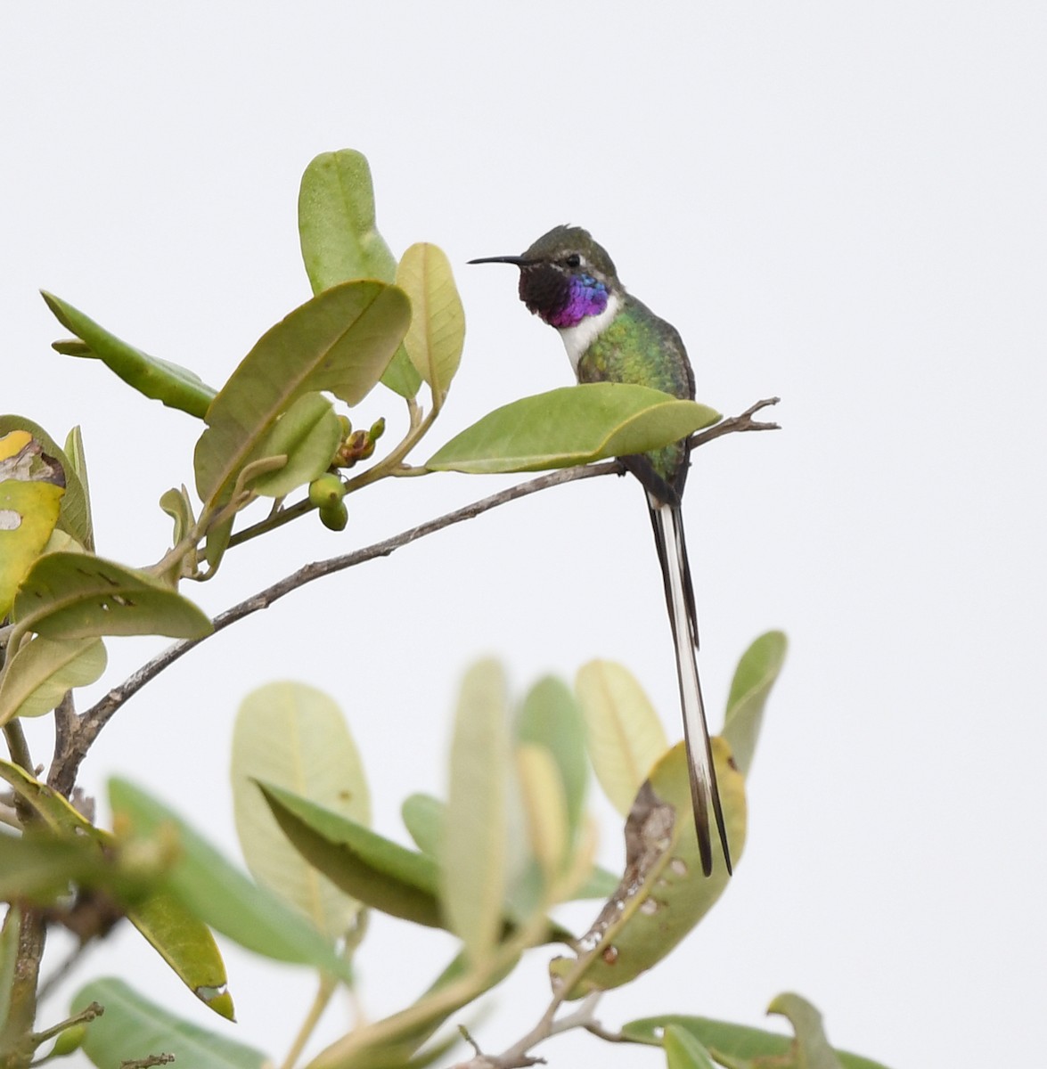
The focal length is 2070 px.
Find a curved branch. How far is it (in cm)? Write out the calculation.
Pixel: (325, 568)
Edge pixels: (53, 761), (774, 397)
Size in pixels = √((774 − 53)² + (761 − 397)²) = 808 px
Physical size ≈ 18.9 cm
Distance = focal length × physical size / size in pixels = 2070 × 18.9 / 808 = 48.4 cm
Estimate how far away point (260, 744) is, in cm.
43.1
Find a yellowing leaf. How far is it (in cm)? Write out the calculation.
Pixel: (478, 812)
Edge pixels: (471, 960), (482, 661)
Size in pixels = √((482 − 471)² + (960 − 661)²) = 299 px
Physical size ≈ 4.8 cm
Distance = focal length × physical size / size in pixels = 2070 × 4.8 / 299 = 33.2 cm
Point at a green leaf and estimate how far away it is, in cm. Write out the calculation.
Pixel: (367, 860)
Edge pixels: (257, 784), (564, 940)
Size in pixels = √((564 − 257)² + (940 − 784)²) = 344 px
Physical size ≈ 6.2 cm
Distance = focal length × physical size / size in pixels = 2070 × 6.2 / 344 = 37.3 cm
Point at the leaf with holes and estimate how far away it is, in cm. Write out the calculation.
Pixel: (102, 602)
Edge pixels: (19, 591), (207, 616)
Size in pixels = √((207 − 19)² + (616 − 591)²) = 190 px
Physical size ≈ 4.1 cm
Distance = focal length × physical size / size in pixels = 2070 × 4.1 / 190 = 44.7 cm
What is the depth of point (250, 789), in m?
0.41
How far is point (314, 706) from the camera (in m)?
0.43
